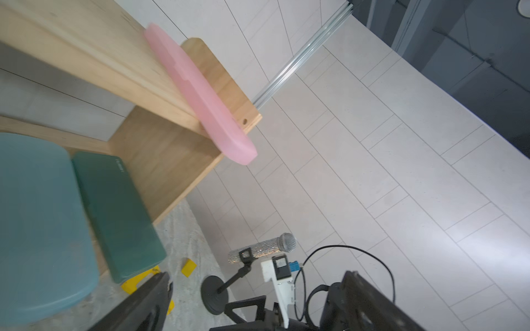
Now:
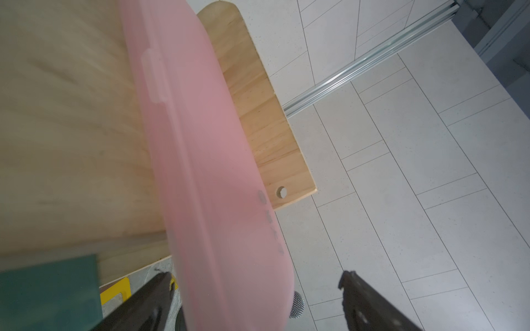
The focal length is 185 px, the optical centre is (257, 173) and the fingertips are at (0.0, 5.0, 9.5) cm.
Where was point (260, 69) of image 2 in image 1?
[222, 68]
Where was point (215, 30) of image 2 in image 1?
[192, 53]
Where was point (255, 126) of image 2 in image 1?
[225, 96]
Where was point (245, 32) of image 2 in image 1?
[209, 51]
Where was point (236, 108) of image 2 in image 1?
[213, 89]
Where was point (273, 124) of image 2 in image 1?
[235, 92]
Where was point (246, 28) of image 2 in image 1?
[209, 49]
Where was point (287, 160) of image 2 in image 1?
[244, 106]
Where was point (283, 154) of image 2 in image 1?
[241, 104]
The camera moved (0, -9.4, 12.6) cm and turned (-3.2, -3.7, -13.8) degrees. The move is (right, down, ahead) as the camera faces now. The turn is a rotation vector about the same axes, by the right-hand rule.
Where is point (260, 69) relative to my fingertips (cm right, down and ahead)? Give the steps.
Same point in image 1: (222, 68)
Lens distortion: small, but non-square pixels can throw off triangulation
Depth ≈ 14.7 cm
Right of the camera ≈ 0.2 cm
Down from the camera ≈ -7.8 cm
Offset = (right, down, depth) − fingertips = (0.2, -7.8, 14.7) − (0.0, 5.0, 9.5) = (0.2, -12.8, 5.2) cm
Between the fingers? no
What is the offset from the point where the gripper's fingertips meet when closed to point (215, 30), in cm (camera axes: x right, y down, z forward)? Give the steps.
Same point in image 1: (192, 53)
Lens distortion: small, but non-square pixels can throw off triangulation
Depth ≈ 16.5 cm
Right of the camera ≈ -3.7 cm
Down from the camera ≈ -12.0 cm
Offset = (right, down, depth) − fingertips = (-3.7, -12.0, 16.5) − (0.0, 5.0, 9.5) = (-3.7, -17.0, 7.0) cm
Between the fingers? no
